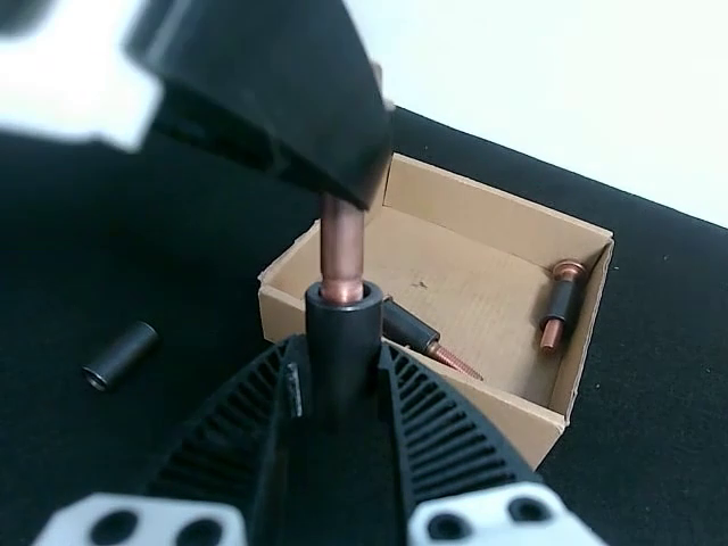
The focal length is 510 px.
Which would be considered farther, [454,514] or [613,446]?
[613,446]

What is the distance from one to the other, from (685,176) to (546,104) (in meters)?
0.13

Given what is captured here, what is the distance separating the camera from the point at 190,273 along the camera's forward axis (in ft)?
1.02

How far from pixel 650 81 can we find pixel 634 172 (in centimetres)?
7.6

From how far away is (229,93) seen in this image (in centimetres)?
6.7

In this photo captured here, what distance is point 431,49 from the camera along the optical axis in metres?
0.46

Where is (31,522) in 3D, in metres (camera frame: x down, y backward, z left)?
(0.098, -0.199, 0.135)

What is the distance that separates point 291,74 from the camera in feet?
0.24

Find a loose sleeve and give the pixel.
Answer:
(120, 356)

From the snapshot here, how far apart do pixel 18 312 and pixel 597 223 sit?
0.39m

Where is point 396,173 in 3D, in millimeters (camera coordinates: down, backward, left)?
(-70, -357, -14)

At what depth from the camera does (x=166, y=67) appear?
6.3 cm

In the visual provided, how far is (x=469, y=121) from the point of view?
47.8 cm

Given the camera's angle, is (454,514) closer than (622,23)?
Yes

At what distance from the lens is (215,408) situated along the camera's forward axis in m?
0.10

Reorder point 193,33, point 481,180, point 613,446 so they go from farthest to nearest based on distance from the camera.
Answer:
point 481,180, point 613,446, point 193,33

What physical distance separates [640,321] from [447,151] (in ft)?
0.72

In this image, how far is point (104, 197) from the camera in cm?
35.4
